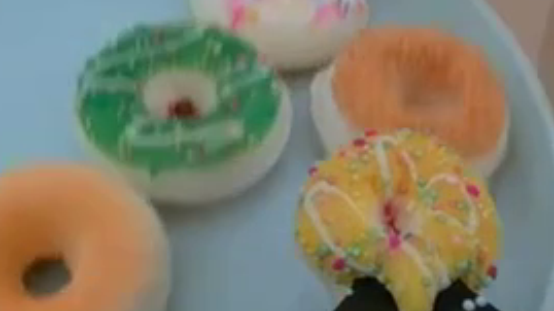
If the yellow-iced donut at pixel (398,223) were slid straight toward the green donut at pixel (178,93), would it move left or right across the image?
left
Counting pixel rows from the top of the image, which of the green donut at pixel (178,93) or the yellow-iced donut at pixel (398,223) has the higher row index?
the yellow-iced donut
Which way should the green donut at pixel (178,93) slide to get closer to the centre of the photo, left or right?
right
Would the yellow-iced donut at pixel (398,223) need a longer hook than the green donut at pixel (178,93) to pull it in to the camera?
no
Would the yellow-iced donut at pixel (398,223) lead if the yellow-iced donut at pixel (398,223) and the green donut at pixel (178,93) got reeled in toward the camera together?
yes
